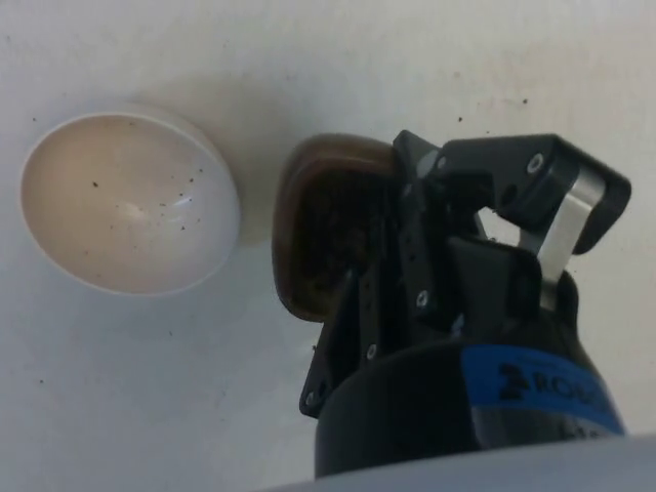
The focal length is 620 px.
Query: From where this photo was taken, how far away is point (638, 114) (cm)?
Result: 38.9
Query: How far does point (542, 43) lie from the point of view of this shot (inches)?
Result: 14.2
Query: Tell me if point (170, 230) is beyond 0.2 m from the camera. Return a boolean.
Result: True
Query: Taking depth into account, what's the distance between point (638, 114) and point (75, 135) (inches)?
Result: 13.2
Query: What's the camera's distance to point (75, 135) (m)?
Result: 0.346
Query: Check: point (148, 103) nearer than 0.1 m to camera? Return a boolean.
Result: False
